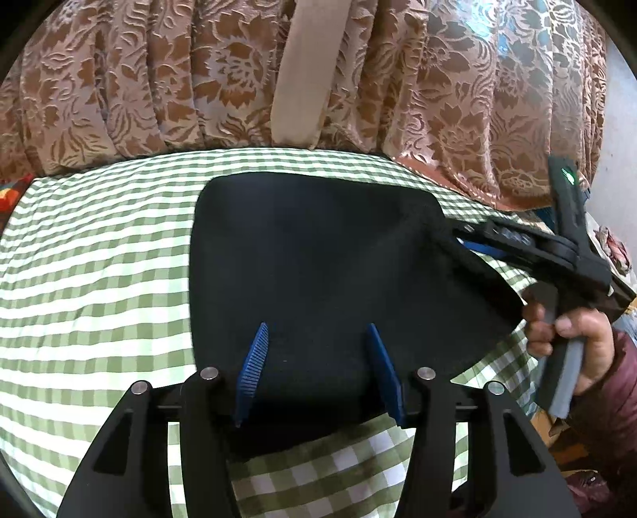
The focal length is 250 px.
Operator: How big is the depth gap between the surface at 469,116 and the surface at 452,317 in mm? No need to be exact. Tell me briefly.
Robot: Close to 188 mm.
Operator: How big is the depth gap between the surface at 286,77 and the black folded pants located at 319,271 in mm? No need to be exact. Tell me briefly.
Robot: Close to 143 mm.
Operator: How big is the depth gap between the surface at 481,205 and the surface at 140,246 in mm? No need to be exact. Tell me briefly.
Robot: Close to 299 mm.
Operator: How big is the depth gap between the surface at 366,133 and the surface at 299,460 in mm? No need to be exact. Tell me briefly.
Robot: Close to 368 mm.
Operator: What is the true 3D distance from the black folded pants located at 319,271 to the surface at 366,133 in mm? No need to be exact. Tell me briefly.
Robot: Just about 451 mm.
Operator: Using depth, how far is the surface at 452,317 from the surface at 140,246 in mm? No need to be exact. Tell me briefly.
Robot: roughly 309 mm
